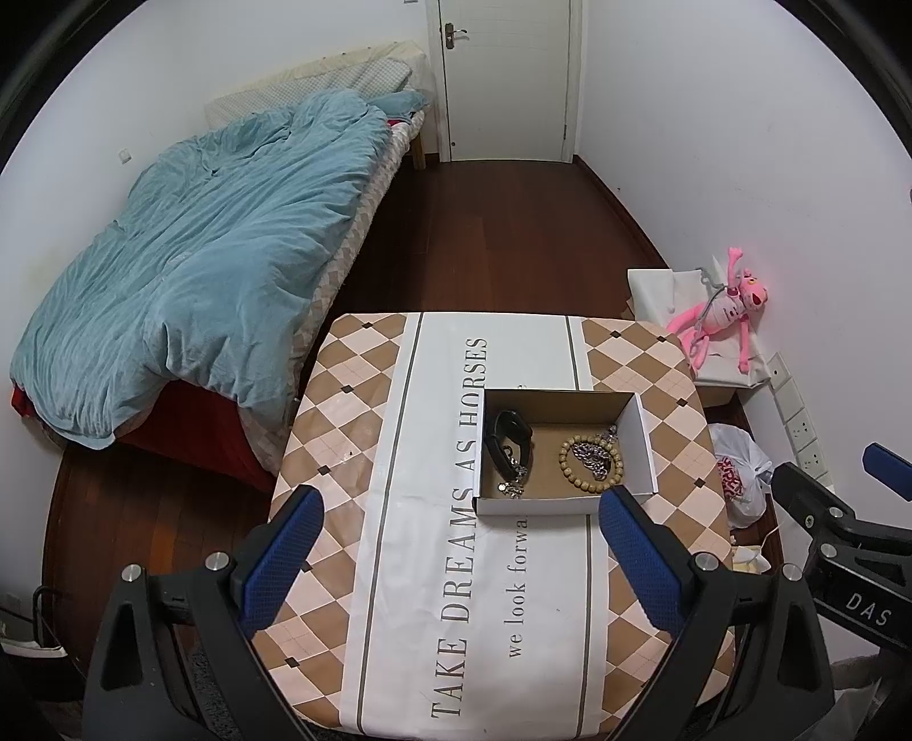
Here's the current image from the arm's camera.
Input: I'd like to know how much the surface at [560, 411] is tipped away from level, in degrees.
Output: 88 degrees
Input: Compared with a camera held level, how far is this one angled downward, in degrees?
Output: 52 degrees
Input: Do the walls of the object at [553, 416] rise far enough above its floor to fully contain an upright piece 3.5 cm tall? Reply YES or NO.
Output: YES
